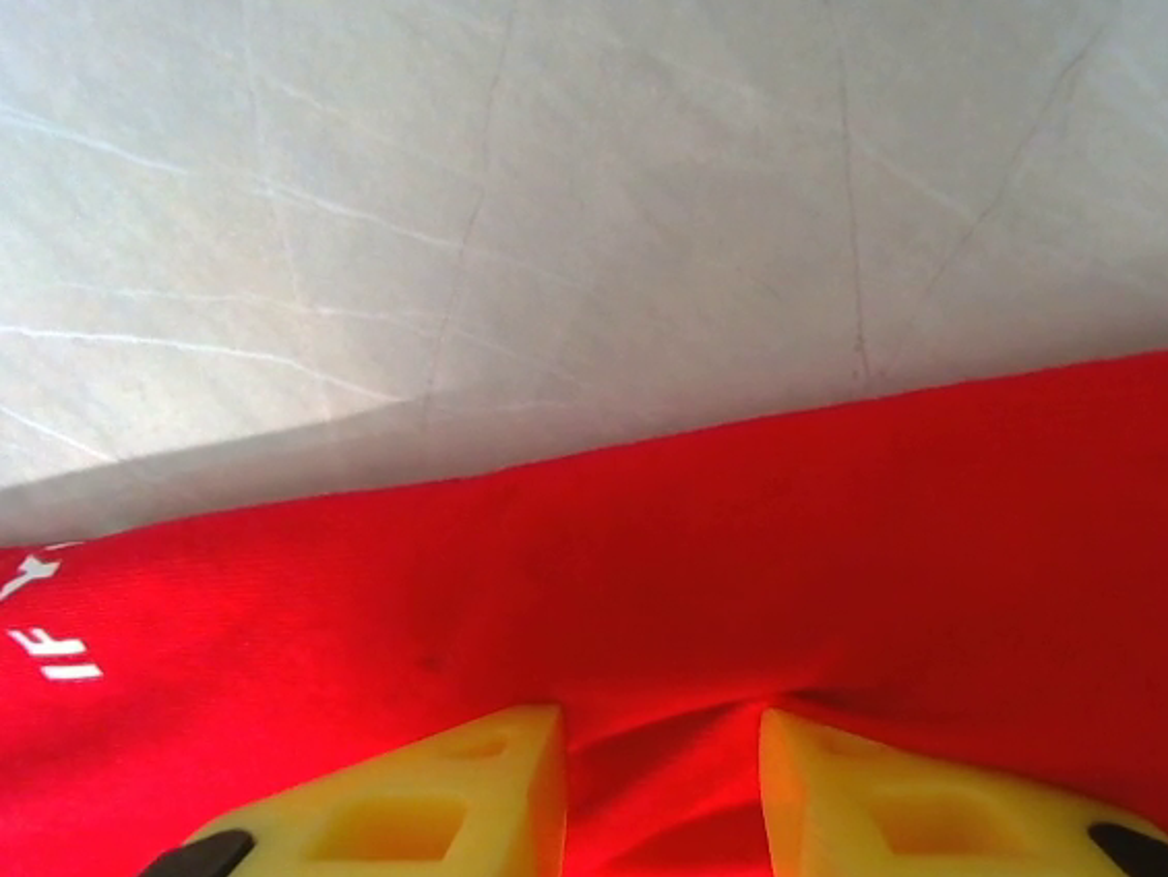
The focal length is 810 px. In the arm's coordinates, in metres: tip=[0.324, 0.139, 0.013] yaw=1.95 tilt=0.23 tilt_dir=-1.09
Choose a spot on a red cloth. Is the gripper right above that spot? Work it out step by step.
Red cloth: at (1049, 578)
Spot straight below the gripper: (665, 743)
Gap right in the image ≈ 0.035 m
Gap up in the image ≈ 0.030 m
Image right, in the arm's axes = (cos(yaw), sin(yaw)) = (cos(1.95), sin(1.95)) = (-0.370, 0.929)
Image up, in the arm's axes = (-sin(yaw), cos(yaw)) = (-0.929, -0.370)
Move = gap right * image right + gap up * image up = 0.035 * (-0.370, 0.929) + 0.030 * (-0.929, -0.370) = (-0.041, 0.021) m
Goal = tip + move = (0.324, 0.139) + (-0.041, 0.021) = (0.283, 0.160) m
Distance to move = sqrt((-0.041)^2 + 0.021^2) = 0.046 m
Lined up (within 0.02 m)? 0.046 >= 0.02, so no
